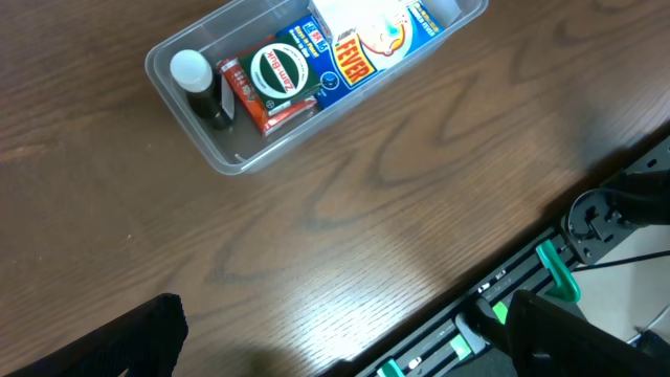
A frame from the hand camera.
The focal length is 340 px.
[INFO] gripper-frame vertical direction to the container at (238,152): down
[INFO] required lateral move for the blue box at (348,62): right
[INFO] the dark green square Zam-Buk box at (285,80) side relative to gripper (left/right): left
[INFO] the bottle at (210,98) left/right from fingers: 11.5 cm left
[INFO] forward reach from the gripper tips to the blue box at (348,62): 33.6 cm
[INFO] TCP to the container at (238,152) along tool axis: 29.7 cm
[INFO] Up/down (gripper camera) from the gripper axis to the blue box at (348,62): up
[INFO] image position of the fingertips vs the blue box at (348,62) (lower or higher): lower
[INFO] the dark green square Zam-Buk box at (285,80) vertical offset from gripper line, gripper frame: 2.1 cm up
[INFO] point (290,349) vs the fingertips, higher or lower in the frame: lower
